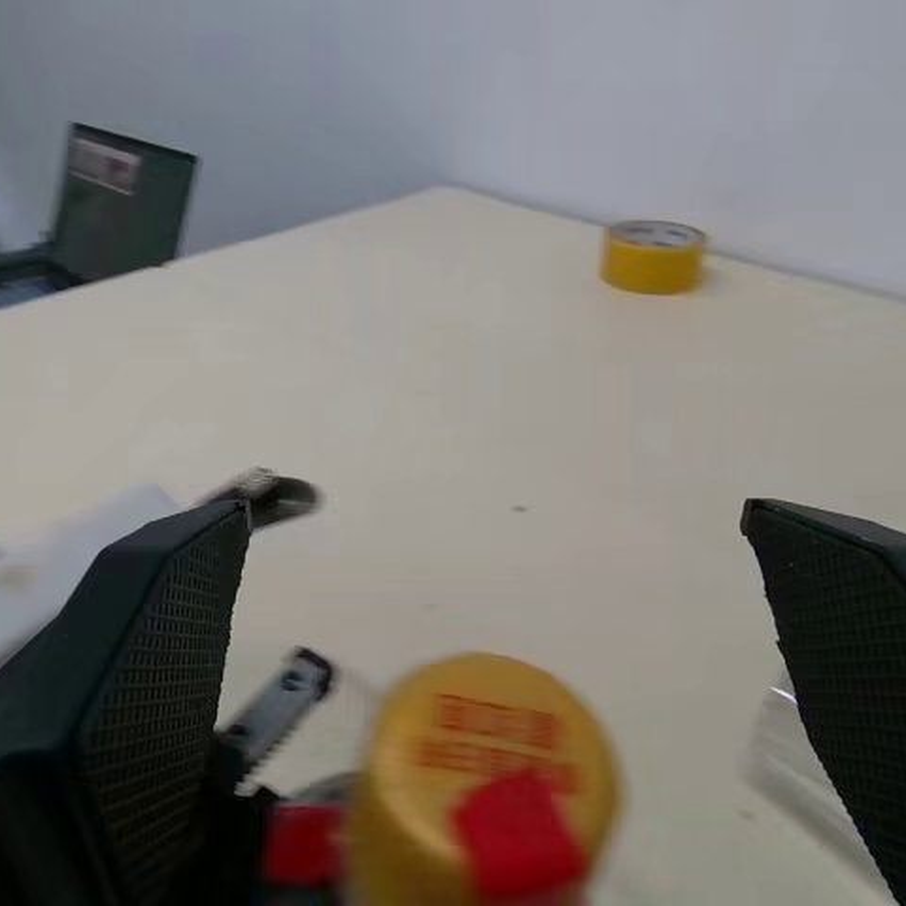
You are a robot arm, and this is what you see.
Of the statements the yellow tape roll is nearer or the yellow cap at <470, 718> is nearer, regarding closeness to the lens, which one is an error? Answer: The yellow tape roll is nearer.
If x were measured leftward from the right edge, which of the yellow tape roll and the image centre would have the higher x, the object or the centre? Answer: The centre.
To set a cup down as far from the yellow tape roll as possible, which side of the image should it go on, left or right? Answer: Left.
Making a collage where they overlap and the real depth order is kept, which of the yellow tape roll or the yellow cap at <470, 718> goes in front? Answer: The yellow cap.
